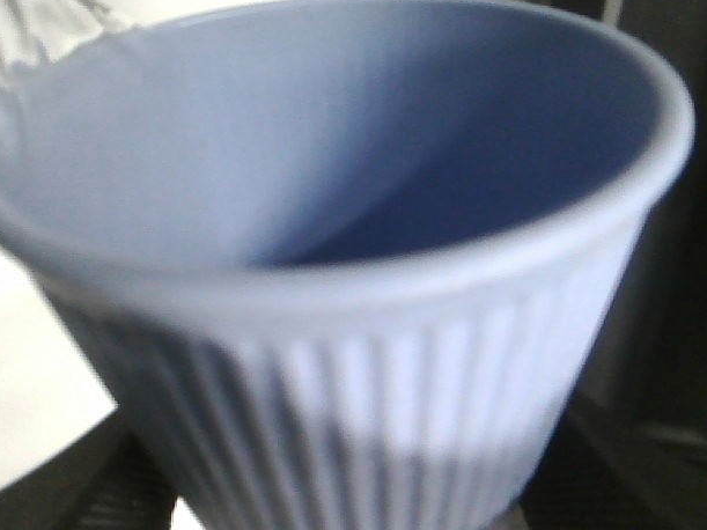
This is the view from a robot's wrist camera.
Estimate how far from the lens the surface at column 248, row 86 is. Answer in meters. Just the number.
0.11
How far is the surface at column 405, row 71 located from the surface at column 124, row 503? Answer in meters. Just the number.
0.09
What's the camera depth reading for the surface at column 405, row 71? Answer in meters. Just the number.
0.11
